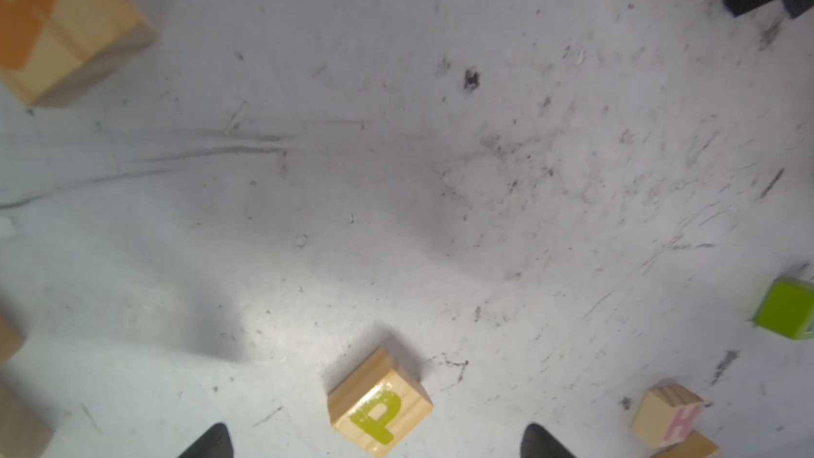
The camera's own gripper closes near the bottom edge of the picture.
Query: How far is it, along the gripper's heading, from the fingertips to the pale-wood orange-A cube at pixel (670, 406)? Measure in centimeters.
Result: I'd say 7.0 centimeters.
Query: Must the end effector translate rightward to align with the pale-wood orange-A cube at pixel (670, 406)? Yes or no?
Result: yes
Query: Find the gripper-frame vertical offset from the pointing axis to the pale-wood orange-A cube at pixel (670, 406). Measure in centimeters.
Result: Shift 6.9 centimeters down.
